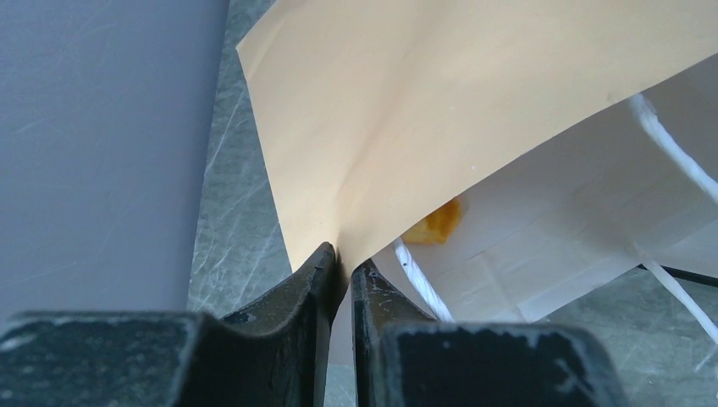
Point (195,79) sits 45.0 centimeters from the camera.
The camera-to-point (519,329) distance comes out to 3.3 centimeters.
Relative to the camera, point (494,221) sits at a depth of 29.1 centimeters.
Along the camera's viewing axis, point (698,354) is 25.0 centimeters out.
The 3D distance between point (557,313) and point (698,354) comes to 8.7 centimeters.
